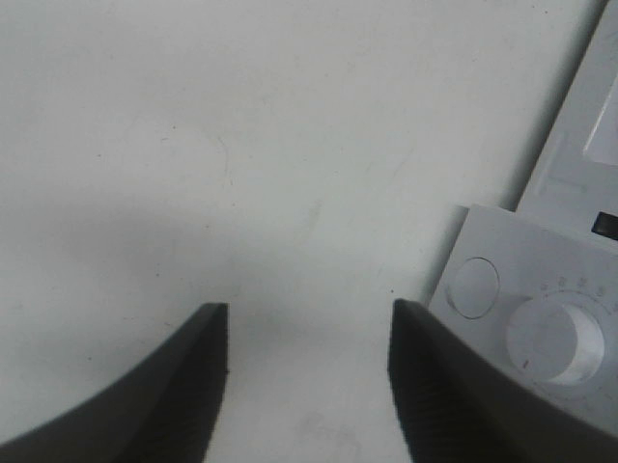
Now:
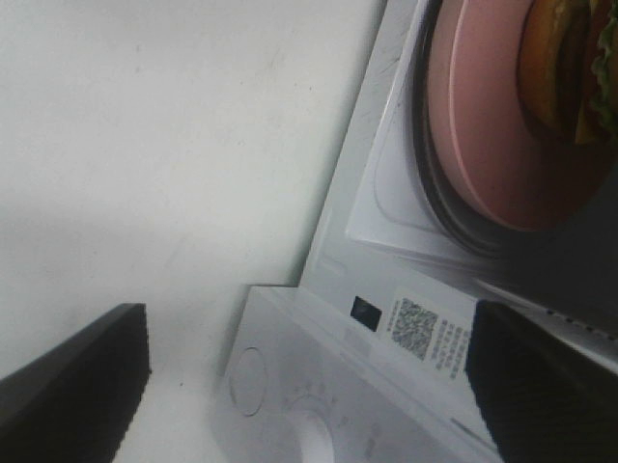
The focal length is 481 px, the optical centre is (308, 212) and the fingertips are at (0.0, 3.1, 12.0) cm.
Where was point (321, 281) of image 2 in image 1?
[547, 201]
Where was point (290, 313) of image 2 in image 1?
[529, 221]
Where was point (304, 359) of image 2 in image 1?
[555, 258]
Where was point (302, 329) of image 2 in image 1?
[551, 232]
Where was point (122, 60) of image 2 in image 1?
out of view
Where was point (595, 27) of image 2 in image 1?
out of view
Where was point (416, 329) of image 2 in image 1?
out of view
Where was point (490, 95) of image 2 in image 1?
out of view
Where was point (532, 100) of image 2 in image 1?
out of view
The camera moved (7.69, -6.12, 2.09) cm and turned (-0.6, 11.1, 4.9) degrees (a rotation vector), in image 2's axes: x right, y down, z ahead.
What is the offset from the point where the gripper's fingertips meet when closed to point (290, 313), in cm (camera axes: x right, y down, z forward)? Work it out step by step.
Match in image 1: (529, 221)
Lens distortion: small
Without the rotation = (529, 221) rotated by (0.6, -11.1, -4.9) degrees = (424, 202)
Shift in x = 424 - 290 = 134 px
Pixels from centre = 424 - 308 = 116 px
Depth = (focal length * move right - pixels from centre * move ahead) / shift = (481 * 7.69 - 116 * 2.09) / 134 = (3698.89 - 242.44) / 134 = 3456.45 / 134 = 25.8 cm
Right of the camera = (x - centre x) * depth / focal length = (290 - 308) * 25.8 / 481 = -1.0 cm
Down from the camera = (y - centre y) * depth / focal length = (313 - 212) * 25.8 / 481 = 5.4 cm
From the fingertips = (right, down, depth) - fingertips = (-1.0, 5.4, 25.8) - (0.0, 3.1, 12.0) = (-1.0, 2.3, 13.8) cm
Between the fingers? no
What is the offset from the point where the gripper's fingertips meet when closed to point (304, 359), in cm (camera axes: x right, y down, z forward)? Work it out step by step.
Match in image 1: (555, 258)
Lens distortion: small
Without the rotation = (555, 258) rotated by (0.6, -11.1, -4.9) degrees = (449, 234)
Shift in x = 449 - 304 = 145 px
Pixels from centre = 449 - 308 = 141 px
Depth = (focal length * move right - pixels from centre * move ahead) / shift = (481 * 7.69 - 141 * 2.09) / 145 = (3698.89 - 294.69) / 145 = 3404.2 / 145 = 23.5 cm
Right of the camera = (x - centre x) * depth / focal length = (304 - 308) * 23.5 / 481 = -0.2 cm
Down from the camera = (y - centre y) * depth / focal length = (359 - 212) * 23.5 / 481 = 7.2 cm
From the fingertips = (right, down, depth) - fingertips = (-0.2, 7.2, 23.5) - (0.0, 3.1, 12.0) = (-0.2, 4.1, 11.5) cm
Between the fingers? no
